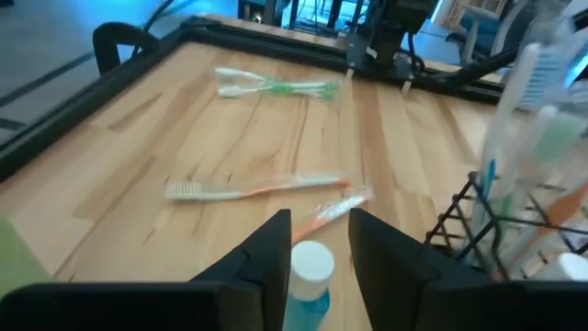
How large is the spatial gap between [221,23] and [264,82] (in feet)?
0.80

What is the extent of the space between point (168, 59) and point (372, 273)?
19.85 inches

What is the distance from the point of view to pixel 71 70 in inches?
79.37

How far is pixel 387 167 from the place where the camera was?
36.1 centimetres

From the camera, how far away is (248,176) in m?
0.31

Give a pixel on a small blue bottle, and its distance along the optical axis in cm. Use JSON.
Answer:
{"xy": [310, 275], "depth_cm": 13.9}

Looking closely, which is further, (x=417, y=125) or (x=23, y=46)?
(x=23, y=46)

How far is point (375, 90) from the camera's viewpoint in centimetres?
52.0

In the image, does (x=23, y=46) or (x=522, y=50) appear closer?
(x=522, y=50)

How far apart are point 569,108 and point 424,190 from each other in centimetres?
23.4

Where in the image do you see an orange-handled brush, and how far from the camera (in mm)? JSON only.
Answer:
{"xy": [253, 188], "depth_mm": 295}

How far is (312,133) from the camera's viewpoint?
0.39 m

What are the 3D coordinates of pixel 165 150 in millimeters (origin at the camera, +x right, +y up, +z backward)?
(-140, 19, -319)

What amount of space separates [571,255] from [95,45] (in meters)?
0.59

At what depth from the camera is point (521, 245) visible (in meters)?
0.18

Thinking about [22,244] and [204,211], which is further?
[204,211]

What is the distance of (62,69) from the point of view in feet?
6.57

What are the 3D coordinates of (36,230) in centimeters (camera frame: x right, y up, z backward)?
(-20.2, -4.8, -22.9)

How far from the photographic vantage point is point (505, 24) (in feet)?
6.25
